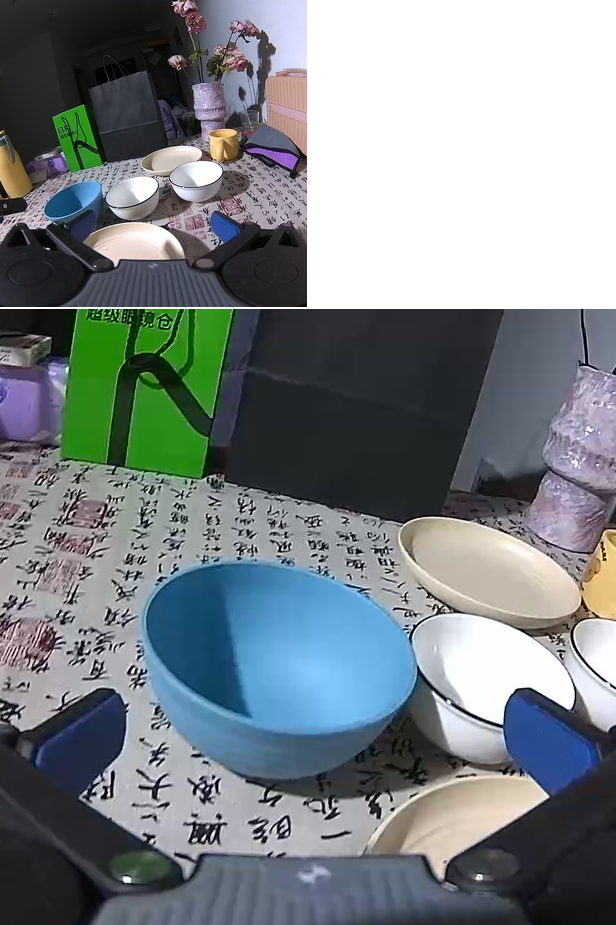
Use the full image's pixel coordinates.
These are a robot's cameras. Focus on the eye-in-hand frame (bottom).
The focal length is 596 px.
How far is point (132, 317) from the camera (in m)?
0.608
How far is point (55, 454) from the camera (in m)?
0.672
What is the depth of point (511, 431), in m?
1.725
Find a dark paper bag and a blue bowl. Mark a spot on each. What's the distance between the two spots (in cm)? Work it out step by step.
Dark paper bag: at (367, 361), depth ≈ 64.7 cm
Blue bowl: at (276, 667), depth ≈ 39.7 cm
Offset across the image ≈ 30.4 cm
Depth offset = 64.7 - 39.7 = 25.0 cm
Total distance = √(offset across the image² + depth offset²) = √(30.4² + 25.0²) = 39.4 cm
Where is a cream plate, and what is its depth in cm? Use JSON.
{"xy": [487, 571], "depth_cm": 64.7}
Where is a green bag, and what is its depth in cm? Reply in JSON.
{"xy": [152, 352], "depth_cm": 62.9}
